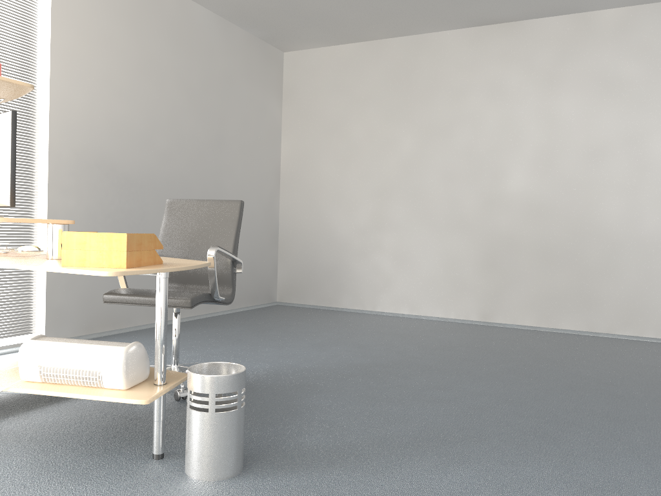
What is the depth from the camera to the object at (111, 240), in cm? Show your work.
Edge pixels: (59, 240), (161, 243)
True span parallel to the image plane ≈ 36.5 cm
Apparent span = √((161 - 59)² + (243 - 240)²) = 102 px
Focal length ≈ 570 px
Distance = focal length · true span / apparent span = 570 · 36.5 / 102 = 204.0 cm
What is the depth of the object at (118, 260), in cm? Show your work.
Edge pixels: (61, 259), (161, 259)
True span parallel to the image plane ≈ 36.1 cm
Apparent span = 161 - 61 = 100 px
Distance = focal length · true span / apparent span = 570 · 36.1 / 100 = 205.8 cm
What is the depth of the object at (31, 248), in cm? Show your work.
Edge pixels: (16, 248), (41, 248)
True span parallel to the image plane ≈ 12.9 cm
Apparent span = 41 - 16 = 25 px
Distance = focal length · true span / apparent span = 570 · 12.9 / 25 = 294.1 cm
